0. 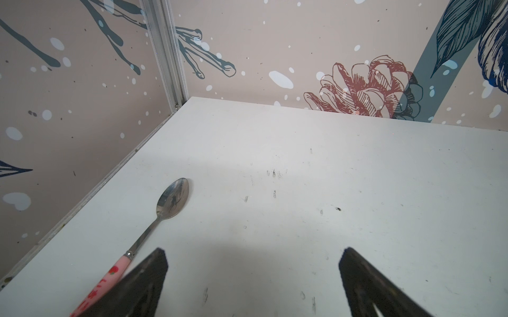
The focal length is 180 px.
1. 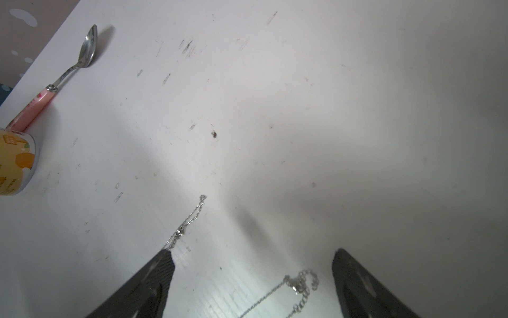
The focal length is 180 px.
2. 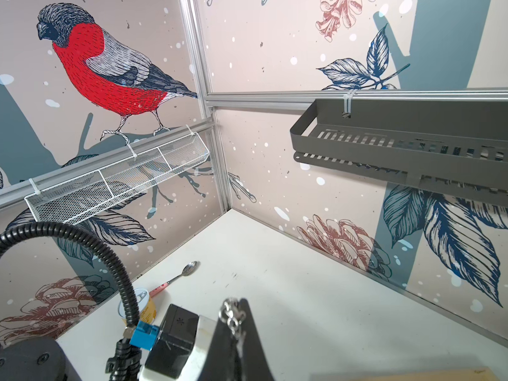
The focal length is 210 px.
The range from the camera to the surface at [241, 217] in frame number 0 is 22.2 cm.
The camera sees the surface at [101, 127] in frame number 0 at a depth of 30.6 cm.
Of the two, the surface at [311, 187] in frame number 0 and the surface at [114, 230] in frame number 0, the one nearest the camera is the surface at [114, 230] in frame number 0.
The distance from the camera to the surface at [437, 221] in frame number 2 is 48.0 cm.
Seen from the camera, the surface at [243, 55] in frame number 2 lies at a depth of 58.6 cm.
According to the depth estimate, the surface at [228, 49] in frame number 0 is 41.5 cm from the camera.
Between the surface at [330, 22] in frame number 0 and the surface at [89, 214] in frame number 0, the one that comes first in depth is the surface at [89, 214] in frame number 0.
